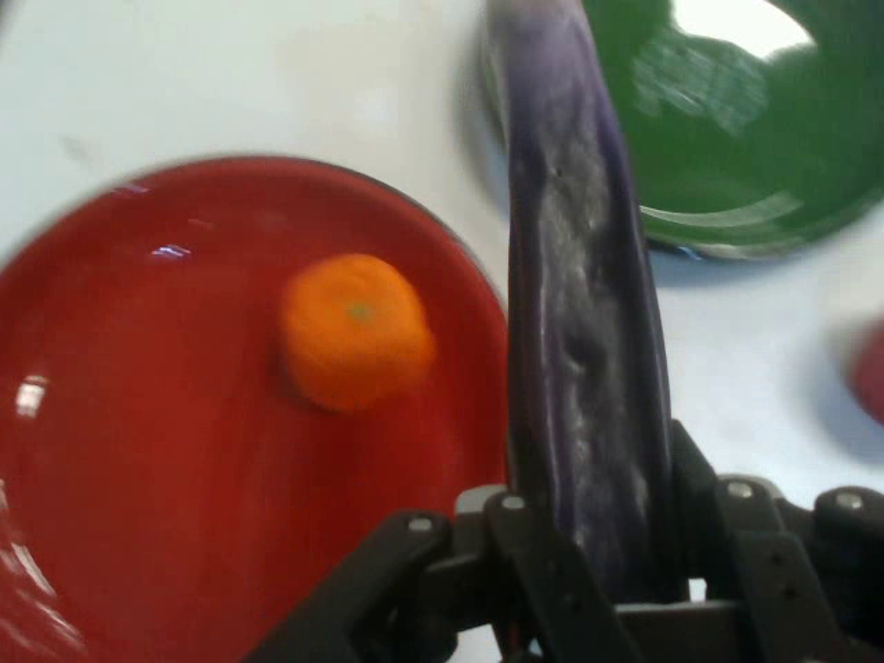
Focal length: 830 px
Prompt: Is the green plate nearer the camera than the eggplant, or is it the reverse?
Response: eggplant

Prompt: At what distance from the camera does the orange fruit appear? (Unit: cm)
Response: 33.2

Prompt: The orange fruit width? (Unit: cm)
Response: 6.0

